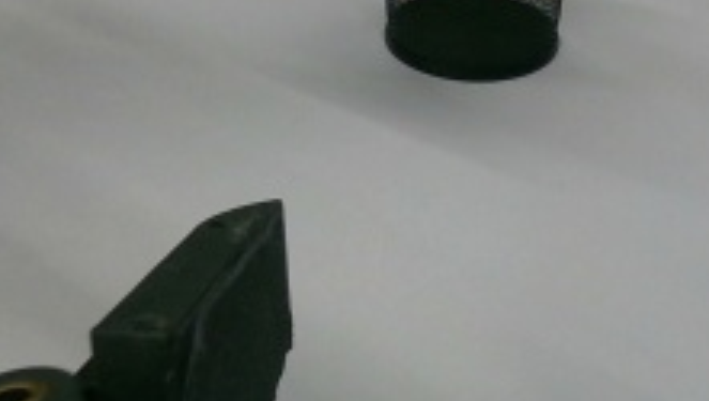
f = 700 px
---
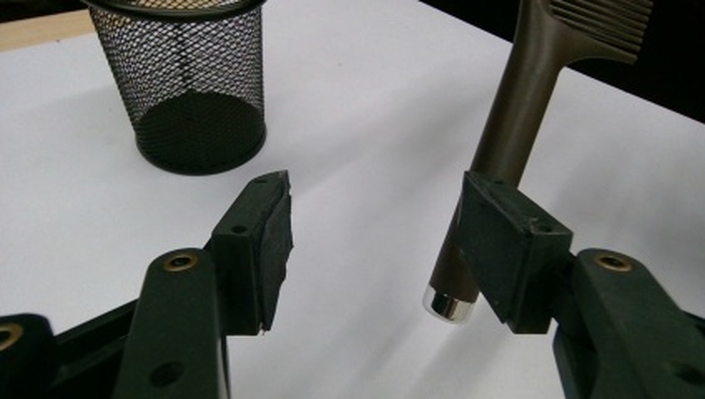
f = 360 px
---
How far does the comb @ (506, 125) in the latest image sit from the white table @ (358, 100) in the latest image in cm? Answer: 18.6cm.
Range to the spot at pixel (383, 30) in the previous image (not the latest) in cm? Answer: 34.1cm.
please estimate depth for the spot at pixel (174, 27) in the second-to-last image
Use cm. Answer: 35.0cm.
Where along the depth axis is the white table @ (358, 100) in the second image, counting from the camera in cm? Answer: 30.2cm.
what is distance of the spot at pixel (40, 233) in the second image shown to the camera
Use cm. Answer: 18.1cm.
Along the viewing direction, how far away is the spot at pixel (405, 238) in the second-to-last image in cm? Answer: 22.7cm.
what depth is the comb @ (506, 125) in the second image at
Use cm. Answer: 13.2cm.
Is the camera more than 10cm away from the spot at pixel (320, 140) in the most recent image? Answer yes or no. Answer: Yes.
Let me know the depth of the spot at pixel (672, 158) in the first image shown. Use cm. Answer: 25.2cm.
